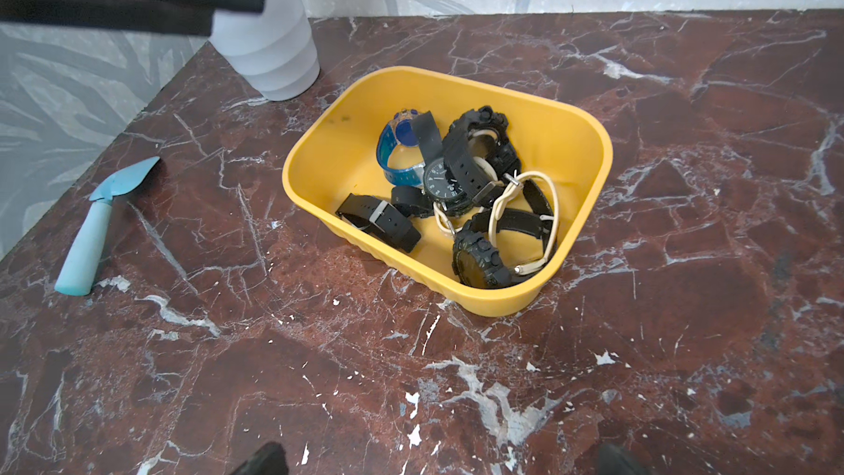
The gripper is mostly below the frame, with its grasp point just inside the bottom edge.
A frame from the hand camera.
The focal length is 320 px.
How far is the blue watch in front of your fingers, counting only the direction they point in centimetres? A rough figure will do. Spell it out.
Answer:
twenty-nine centimetres
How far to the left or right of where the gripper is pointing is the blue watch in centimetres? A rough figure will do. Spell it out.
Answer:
left: four centimetres
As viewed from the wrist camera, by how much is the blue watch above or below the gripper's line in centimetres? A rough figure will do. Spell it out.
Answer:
up: seven centimetres
